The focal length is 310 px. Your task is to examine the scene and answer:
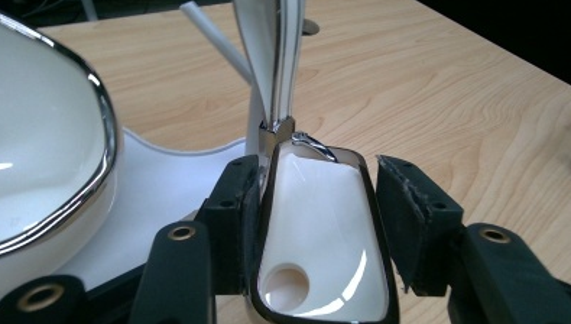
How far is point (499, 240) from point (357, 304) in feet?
0.11

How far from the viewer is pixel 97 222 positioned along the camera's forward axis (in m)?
0.14

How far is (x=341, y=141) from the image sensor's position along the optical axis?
0.27 m

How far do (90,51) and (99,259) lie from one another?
0.22m

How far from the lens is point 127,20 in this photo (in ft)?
1.12

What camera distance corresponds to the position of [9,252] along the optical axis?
0.349 ft

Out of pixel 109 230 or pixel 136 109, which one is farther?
pixel 136 109

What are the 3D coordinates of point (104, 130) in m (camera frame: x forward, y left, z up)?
(0.140, 0.081, 0.014)

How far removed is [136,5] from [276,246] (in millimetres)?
1901

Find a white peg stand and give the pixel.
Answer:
(271,55)

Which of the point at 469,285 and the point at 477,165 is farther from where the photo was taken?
the point at 477,165

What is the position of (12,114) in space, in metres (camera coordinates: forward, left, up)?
(0.170, 0.148, 0.025)

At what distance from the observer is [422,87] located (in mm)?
342

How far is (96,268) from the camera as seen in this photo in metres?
0.16

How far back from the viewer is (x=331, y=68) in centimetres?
34.1

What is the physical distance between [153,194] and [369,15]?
1.297 feet

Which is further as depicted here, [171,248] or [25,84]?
[25,84]

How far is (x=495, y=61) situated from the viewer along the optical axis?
1.334ft

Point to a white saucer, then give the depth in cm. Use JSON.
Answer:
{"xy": [169, 178], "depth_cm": 20.4}
